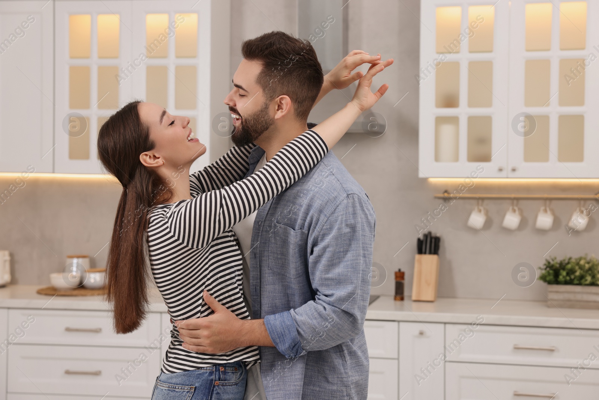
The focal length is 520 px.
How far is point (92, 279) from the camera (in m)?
2.816
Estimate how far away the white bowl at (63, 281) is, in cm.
275.8
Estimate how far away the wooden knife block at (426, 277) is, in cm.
264.5
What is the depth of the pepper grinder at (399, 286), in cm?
268.8
